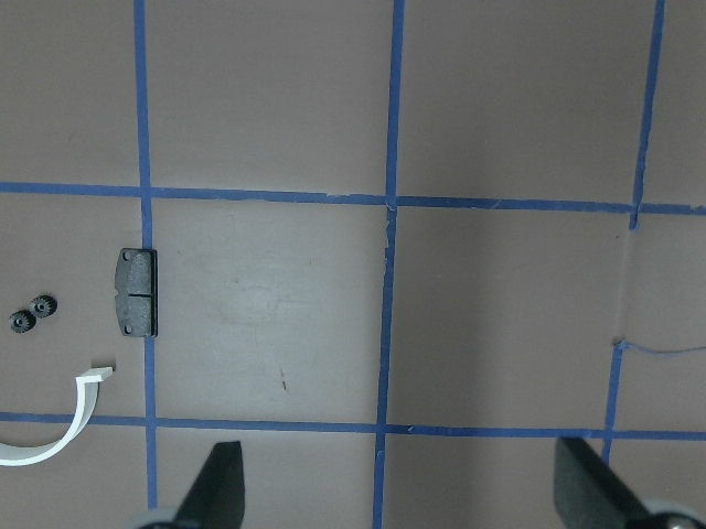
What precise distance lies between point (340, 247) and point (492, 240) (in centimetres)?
15.1

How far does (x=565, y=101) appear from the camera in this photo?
0.487 m

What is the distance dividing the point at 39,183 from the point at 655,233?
0.607m

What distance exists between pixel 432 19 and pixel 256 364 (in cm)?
37.6

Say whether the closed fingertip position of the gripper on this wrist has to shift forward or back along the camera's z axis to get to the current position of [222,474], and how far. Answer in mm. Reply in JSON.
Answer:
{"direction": "back", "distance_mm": 34}

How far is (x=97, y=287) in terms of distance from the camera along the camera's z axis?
51.1cm

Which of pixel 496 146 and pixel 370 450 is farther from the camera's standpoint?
pixel 370 450

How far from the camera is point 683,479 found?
54.9cm

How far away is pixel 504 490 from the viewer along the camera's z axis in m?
0.548

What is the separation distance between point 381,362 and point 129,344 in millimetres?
257

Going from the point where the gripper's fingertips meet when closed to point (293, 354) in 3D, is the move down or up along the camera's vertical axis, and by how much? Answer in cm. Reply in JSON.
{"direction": "down", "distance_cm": 3.2}

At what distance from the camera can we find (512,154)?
0.495m

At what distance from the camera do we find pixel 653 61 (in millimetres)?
482

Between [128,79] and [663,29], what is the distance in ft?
1.658

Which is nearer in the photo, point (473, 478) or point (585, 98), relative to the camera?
point (585, 98)

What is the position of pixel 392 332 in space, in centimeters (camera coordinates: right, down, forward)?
(3.7, 6.7, 52.0)

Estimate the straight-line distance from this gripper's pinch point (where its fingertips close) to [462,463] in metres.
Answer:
0.424

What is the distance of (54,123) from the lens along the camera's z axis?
487mm

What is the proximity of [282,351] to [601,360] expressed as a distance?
0.328 m

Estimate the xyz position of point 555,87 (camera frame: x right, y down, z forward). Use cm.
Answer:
(18.9, -17.0, 48.5)

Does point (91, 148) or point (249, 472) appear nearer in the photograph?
point (91, 148)

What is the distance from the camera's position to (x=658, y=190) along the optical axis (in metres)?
0.501

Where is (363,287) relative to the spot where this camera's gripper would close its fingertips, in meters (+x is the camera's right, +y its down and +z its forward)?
(-0.005, -0.037, 0.353)

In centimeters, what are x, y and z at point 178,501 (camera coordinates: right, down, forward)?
(-19.0, 25.3, 54.7)

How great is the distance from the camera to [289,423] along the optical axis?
535mm
